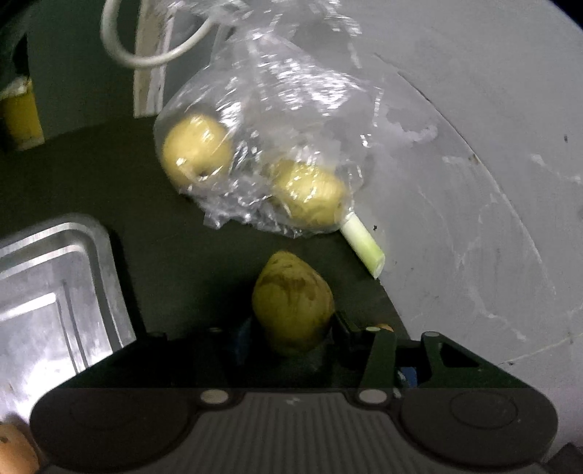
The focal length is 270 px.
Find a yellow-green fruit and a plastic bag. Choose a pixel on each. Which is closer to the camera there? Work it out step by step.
Yellow-green fruit: at (292, 300), depth ~ 14.3 cm
Plastic bag: at (266, 137), depth ~ 17.1 cm
Comparison: 14.3 < 17.1
Closer to the camera: yellow-green fruit
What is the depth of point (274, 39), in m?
0.130
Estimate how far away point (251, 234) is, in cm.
21.6
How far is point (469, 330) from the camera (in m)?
0.176
